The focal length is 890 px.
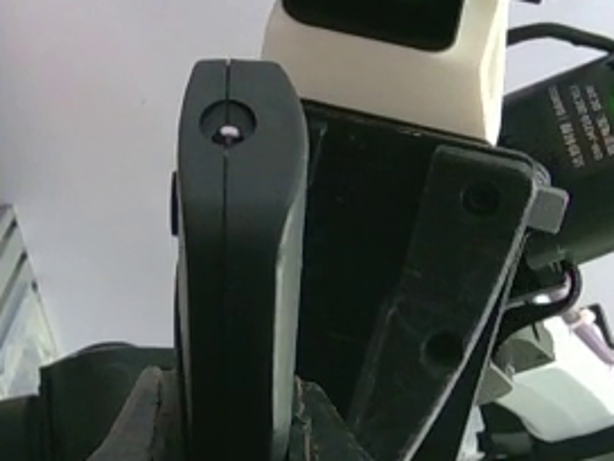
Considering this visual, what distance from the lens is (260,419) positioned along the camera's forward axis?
3.75 inches

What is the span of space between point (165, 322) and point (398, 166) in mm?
630

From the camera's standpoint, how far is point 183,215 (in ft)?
0.283

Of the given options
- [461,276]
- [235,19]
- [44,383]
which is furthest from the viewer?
[235,19]

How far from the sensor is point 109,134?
2.379 feet

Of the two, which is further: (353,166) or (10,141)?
(10,141)

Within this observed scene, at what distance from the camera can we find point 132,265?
0.775m

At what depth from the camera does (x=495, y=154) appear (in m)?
0.193

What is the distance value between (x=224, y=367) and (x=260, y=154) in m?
0.022

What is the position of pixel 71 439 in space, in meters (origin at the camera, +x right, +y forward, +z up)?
(-0.120, 0.437, -0.106)

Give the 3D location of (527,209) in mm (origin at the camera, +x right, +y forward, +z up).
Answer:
(46, 190, 4)

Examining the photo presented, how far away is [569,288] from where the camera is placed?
32.2cm

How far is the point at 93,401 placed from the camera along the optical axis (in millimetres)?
442

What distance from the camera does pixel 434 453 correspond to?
0.207 m

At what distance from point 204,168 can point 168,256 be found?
0.699 metres

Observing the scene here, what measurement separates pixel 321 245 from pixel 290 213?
0.110 m

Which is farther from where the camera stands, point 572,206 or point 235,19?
point 235,19

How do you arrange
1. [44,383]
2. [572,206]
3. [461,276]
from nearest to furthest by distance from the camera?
[461,276]
[572,206]
[44,383]

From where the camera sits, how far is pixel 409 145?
19.7 cm

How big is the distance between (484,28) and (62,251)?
61.9 cm

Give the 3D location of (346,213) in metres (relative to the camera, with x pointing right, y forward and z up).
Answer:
(0.008, 0.197, 0.003)
